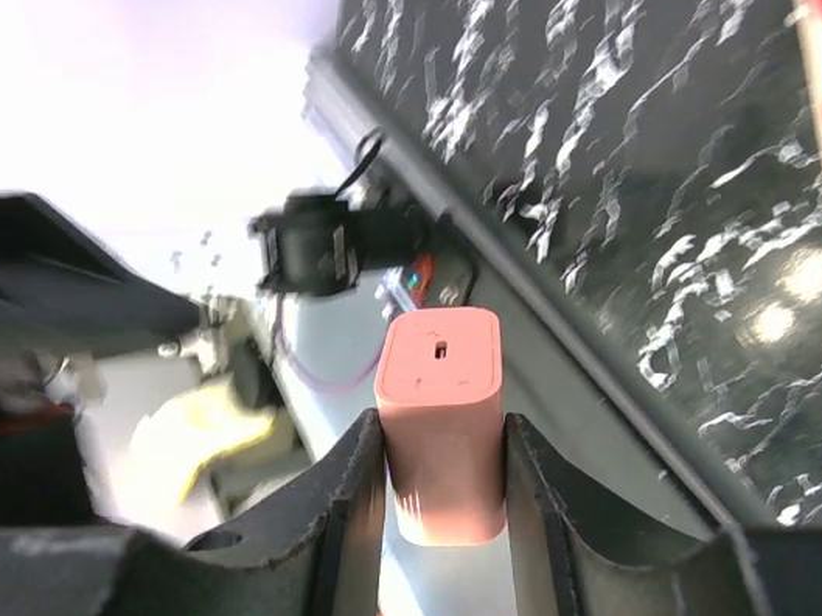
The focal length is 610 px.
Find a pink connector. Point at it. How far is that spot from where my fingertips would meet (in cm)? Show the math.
Where the fingertips would meet: at (446, 422), depth ≈ 14.9 cm
Pink connector: at (438, 381), depth ≈ 13.0 cm
Ahead = object depth − fingertip depth = 13.0 − 14.9 = -1.9 cm
Right of the fingertips ≈ -0.1 cm
Down from the fingertips ≈ -1.1 cm
Total distance = √(ahead² + right² + down²) = √((-1.9)² + (-0.1)² + (-1.1)²) = 2.2 cm
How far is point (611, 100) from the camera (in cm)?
35.9
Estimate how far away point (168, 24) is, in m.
0.626
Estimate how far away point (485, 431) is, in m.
0.128
